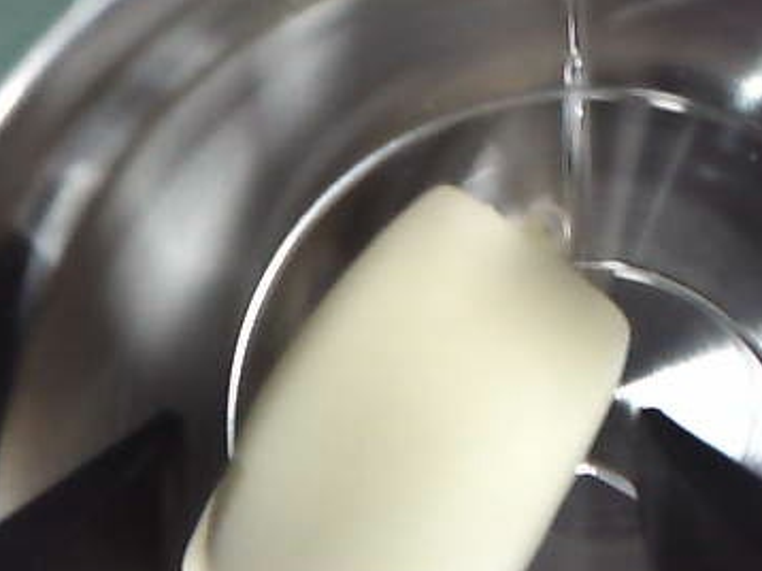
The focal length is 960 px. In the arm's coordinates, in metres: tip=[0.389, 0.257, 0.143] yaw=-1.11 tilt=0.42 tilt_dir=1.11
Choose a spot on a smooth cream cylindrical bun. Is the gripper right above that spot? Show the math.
Smooth cream cylindrical bun: at (409, 533)
Going straight down, the gripper lands at: (412, 443)
Gap right in the picture ≈ 0.004 m
Gap up in the picture ≈ -0.004 m
Picture right, in the arm's axes = (cos(yaw), sin(yaw)) = (cos(-1.11), sin(-1.11)) = (0.445, -0.896)
Picture up, in the arm's axes = (-sin(yaw), cos(yaw)) = (0.896, 0.445)
Move = gap right × picture right + gap up × picture up = 0.004 × (0.445, -0.896) + (-0.004) × (0.896, 0.445) = (-0.002, -0.005) m
Target = tip + move = (0.389, 0.257) + (-0.002, -0.005) = (0.387, 0.252) m
Distance to move = √((-0.002)² + (-0.005)²) = 0.005 m
Lined up (within 0.02 m)? 0.005 < 0.02, so yes
